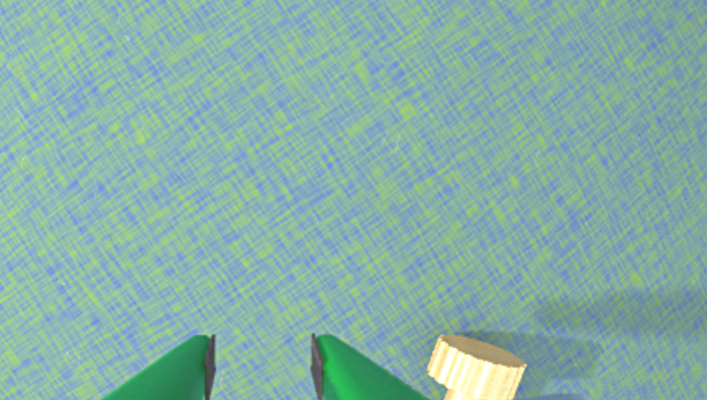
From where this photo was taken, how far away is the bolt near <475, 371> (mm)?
224
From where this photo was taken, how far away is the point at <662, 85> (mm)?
266
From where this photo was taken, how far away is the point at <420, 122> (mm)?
251
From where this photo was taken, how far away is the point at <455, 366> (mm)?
227
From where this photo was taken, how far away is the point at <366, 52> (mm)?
246
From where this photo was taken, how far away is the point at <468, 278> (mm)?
259
